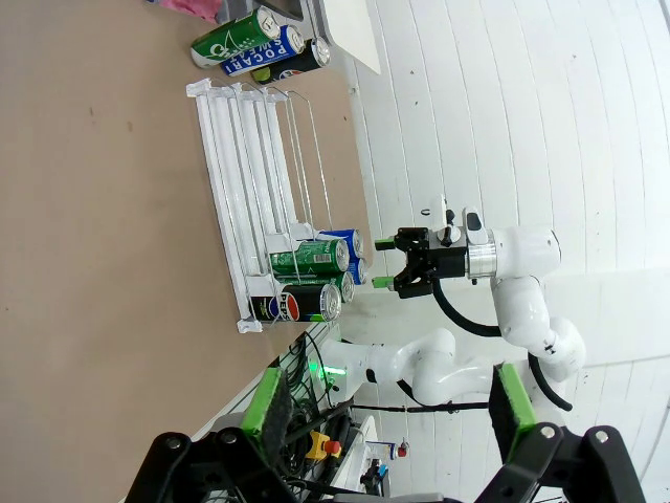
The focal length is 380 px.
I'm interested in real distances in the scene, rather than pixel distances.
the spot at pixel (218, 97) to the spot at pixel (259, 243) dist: 24.4 cm
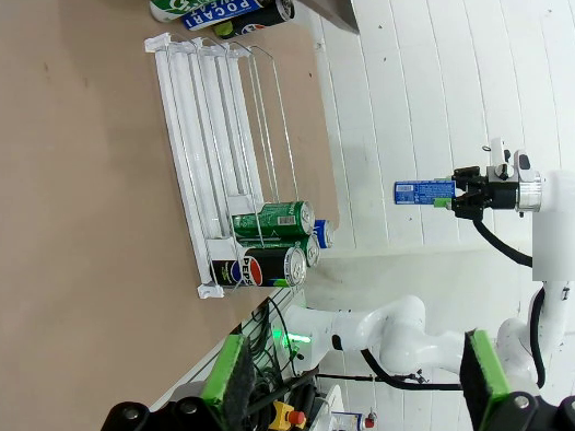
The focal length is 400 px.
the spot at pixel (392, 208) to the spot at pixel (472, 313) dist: 69.7 cm
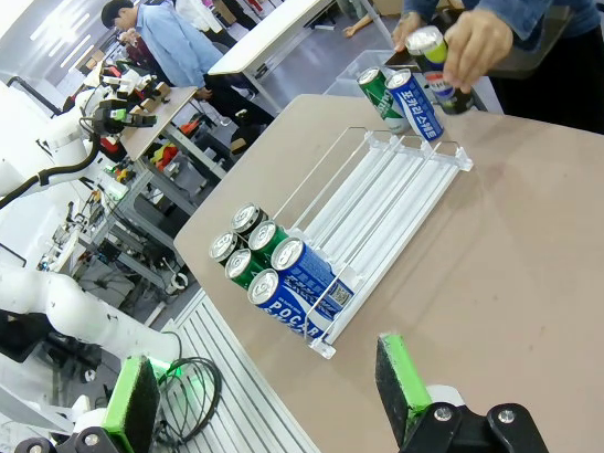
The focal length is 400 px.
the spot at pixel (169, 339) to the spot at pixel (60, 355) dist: 304.9 cm
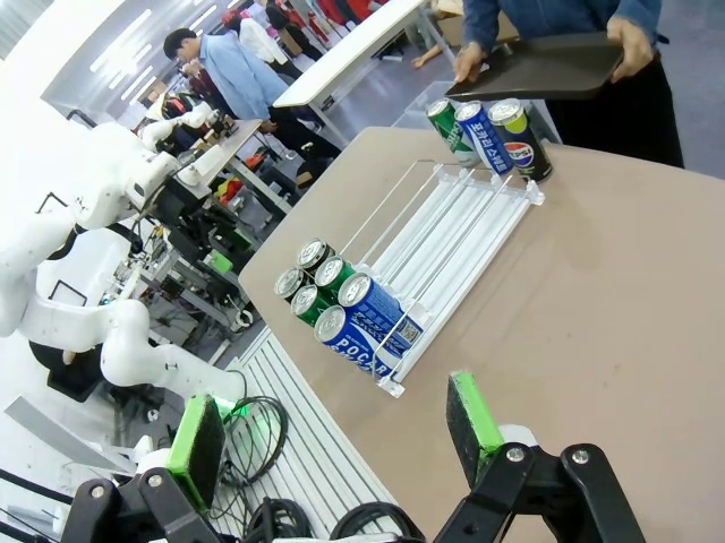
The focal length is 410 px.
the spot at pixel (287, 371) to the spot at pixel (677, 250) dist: 87.1 cm
